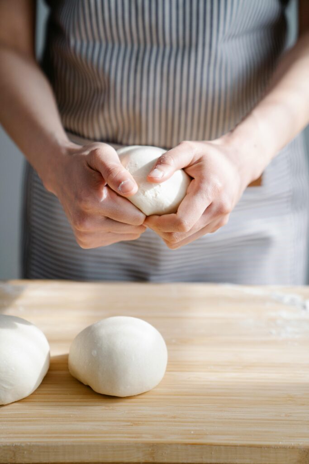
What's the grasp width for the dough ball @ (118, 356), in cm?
9.3 centimeters

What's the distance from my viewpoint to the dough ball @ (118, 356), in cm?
72.1 centimeters

